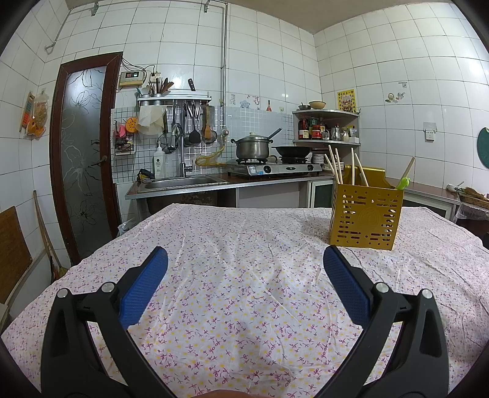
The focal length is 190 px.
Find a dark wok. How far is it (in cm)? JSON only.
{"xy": [284, 151], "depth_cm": 152.5}
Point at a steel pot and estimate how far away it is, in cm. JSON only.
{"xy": [252, 147], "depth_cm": 130.2}
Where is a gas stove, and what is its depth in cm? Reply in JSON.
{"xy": [270, 169], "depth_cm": 125.6}
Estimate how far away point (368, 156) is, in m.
1.656
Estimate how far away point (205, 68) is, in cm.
138.0
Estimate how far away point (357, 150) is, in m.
1.768
